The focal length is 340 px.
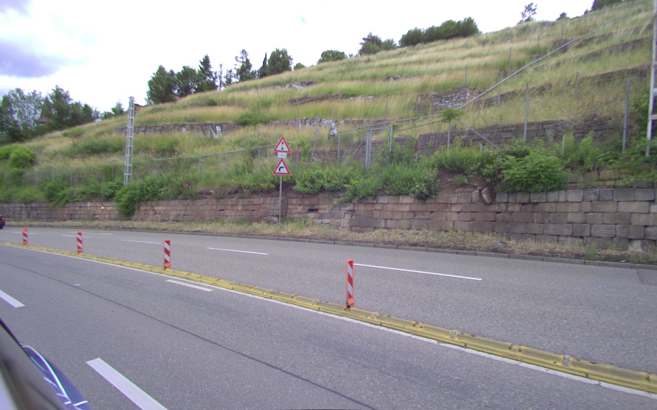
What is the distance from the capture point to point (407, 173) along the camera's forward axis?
40.0 ft

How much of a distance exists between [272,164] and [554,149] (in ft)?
40.6

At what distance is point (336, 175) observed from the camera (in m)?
14.5

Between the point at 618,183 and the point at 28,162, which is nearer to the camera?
the point at 618,183

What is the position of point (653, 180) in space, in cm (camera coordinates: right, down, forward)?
(753, -52, 779)

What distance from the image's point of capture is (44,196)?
89.8 ft

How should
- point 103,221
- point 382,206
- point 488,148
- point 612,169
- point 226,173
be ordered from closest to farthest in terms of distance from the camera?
point 612,169 → point 488,148 → point 382,206 → point 226,173 → point 103,221

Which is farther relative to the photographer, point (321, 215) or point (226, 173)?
point (226, 173)

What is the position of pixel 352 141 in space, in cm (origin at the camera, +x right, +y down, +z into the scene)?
(157, -326, 1850)

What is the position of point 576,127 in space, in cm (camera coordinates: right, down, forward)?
(816, -239, 1103)

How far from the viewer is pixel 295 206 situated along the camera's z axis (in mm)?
15640

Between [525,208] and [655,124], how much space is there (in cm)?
342

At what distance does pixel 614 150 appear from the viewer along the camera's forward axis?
9274 mm

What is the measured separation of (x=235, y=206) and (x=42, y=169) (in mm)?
26450

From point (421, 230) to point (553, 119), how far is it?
580cm

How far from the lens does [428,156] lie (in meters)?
12.7

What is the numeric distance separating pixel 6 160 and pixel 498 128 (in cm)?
5159

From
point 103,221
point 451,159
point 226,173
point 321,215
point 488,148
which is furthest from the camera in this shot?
point 103,221

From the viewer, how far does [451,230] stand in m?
10.7

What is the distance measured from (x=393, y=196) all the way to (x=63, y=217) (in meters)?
26.0

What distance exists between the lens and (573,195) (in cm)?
868

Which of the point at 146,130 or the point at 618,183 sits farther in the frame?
the point at 146,130

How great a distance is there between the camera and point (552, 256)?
27.5 ft
